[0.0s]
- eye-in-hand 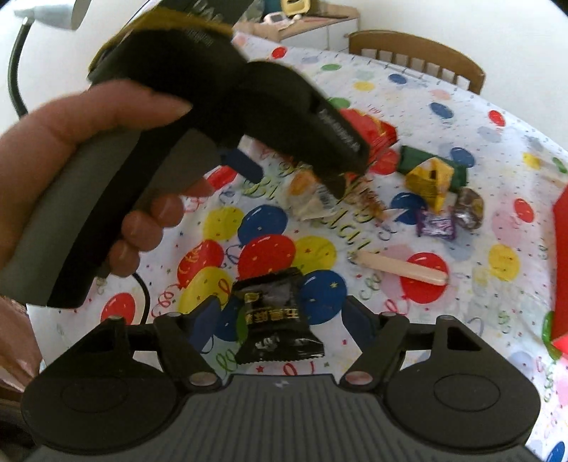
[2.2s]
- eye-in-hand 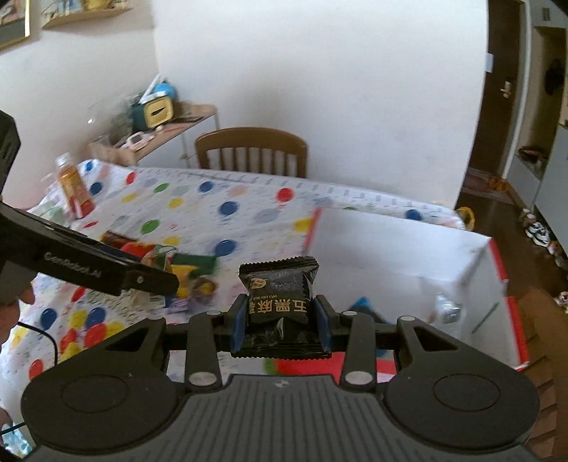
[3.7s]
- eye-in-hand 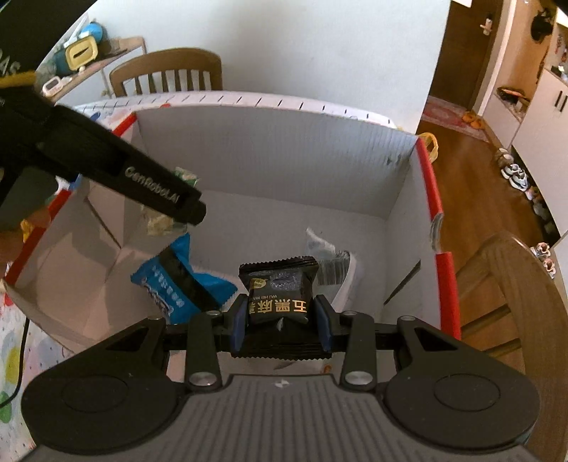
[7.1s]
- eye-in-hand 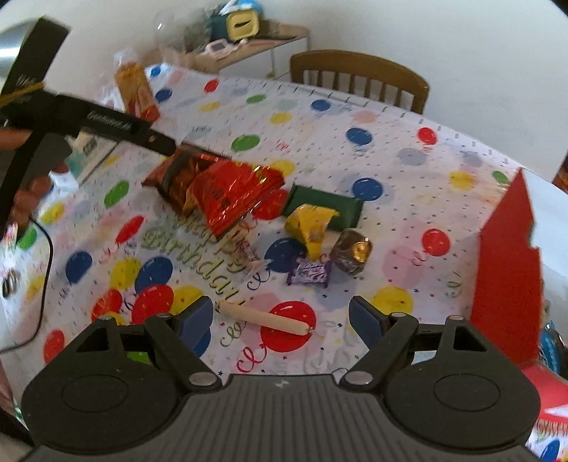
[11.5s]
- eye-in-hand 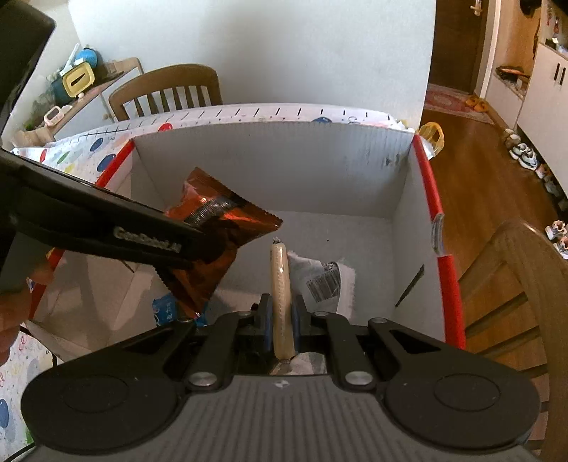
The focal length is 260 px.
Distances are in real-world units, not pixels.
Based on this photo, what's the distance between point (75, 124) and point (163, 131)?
82.0 centimetres
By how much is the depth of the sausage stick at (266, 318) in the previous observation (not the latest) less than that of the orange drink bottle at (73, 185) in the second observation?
30.9 centimetres
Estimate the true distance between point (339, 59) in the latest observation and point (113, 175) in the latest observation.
97.1 centimetres
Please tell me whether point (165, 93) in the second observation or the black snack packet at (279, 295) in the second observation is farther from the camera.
point (165, 93) in the second observation
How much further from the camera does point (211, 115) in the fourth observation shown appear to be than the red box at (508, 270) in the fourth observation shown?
30.5 centimetres
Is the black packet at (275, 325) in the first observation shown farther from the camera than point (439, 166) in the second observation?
no
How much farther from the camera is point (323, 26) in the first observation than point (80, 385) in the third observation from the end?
64.7 centimetres
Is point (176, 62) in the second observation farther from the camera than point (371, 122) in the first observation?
yes
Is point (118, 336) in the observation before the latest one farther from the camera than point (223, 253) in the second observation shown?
no
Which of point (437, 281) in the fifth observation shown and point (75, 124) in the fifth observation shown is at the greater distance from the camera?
point (75, 124) in the fifth observation shown
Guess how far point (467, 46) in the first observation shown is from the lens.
63.6 centimetres
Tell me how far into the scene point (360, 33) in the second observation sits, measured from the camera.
80.4 centimetres
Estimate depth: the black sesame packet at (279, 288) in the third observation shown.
13.1 centimetres
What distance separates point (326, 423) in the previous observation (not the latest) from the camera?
4.2 centimetres
